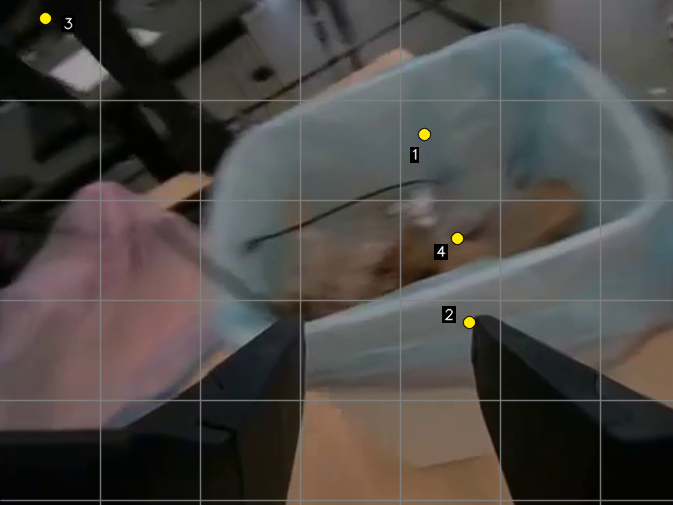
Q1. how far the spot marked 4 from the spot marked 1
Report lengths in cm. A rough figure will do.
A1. 8 cm

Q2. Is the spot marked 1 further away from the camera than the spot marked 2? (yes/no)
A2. Yes

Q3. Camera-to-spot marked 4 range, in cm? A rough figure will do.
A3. 33 cm

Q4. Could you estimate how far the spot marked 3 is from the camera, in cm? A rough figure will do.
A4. 27 cm

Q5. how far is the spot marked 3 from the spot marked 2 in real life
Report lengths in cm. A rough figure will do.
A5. 29 cm

